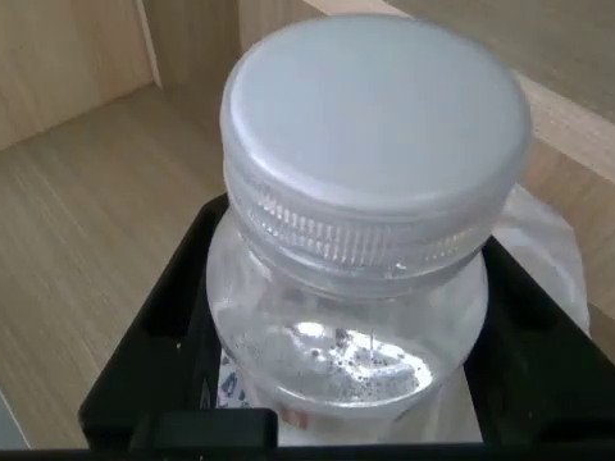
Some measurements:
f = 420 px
| depth to the surface at column 122, row 231 | 42 cm |
| the surface at column 117, row 54 depth (from camera) | 53 cm |
| depth reading for the surface at column 41, row 377 | 34 cm |
| the surface at column 119, row 327 depth from viewpoint | 37 cm |
| greater camera distance (the surface at column 190, row 172, the surface at column 78, row 346) | the surface at column 190, row 172 |
| viewer distance to the surface at column 101, row 249 | 41 cm |
| spatial distance the surface at column 119, row 327 to the surface at column 101, row 249 | 9 cm |
